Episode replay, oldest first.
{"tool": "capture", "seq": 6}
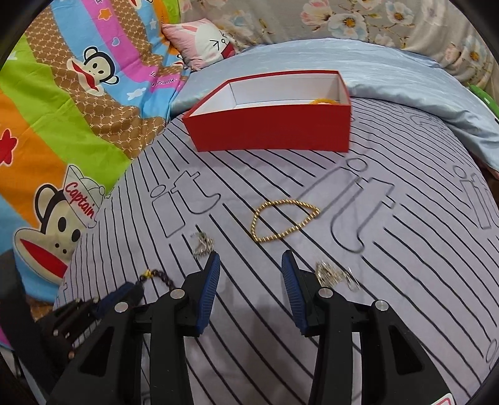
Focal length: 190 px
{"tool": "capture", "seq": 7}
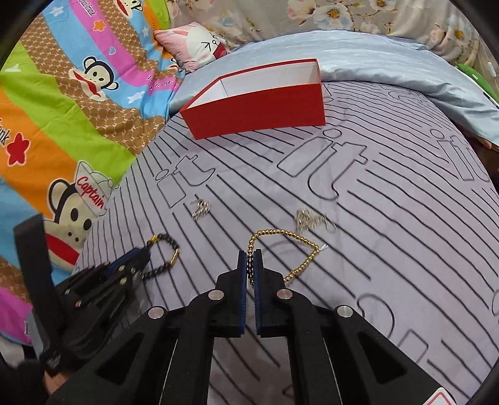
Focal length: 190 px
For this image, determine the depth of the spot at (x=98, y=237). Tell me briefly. 25.9 centimetres or so.
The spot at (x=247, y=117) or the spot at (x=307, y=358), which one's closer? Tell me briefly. Should be the spot at (x=307, y=358).
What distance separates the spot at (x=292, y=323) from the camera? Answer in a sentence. It's 6.2 centimetres away.
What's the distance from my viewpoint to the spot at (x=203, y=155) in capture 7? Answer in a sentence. I'd say 28.3 centimetres.
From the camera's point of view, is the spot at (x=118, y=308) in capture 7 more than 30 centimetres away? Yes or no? No.
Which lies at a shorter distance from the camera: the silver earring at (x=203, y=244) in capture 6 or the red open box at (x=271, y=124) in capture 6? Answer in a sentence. The silver earring is closer to the camera.
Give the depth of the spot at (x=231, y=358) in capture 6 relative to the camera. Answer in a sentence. The spot at (x=231, y=358) in capture 6 sits about 11.4 centimetres away.
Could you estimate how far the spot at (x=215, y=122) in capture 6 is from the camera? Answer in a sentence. The depth is 23.5 centimetres.
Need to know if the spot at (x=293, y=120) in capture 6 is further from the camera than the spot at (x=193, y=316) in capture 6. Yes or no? Yes.
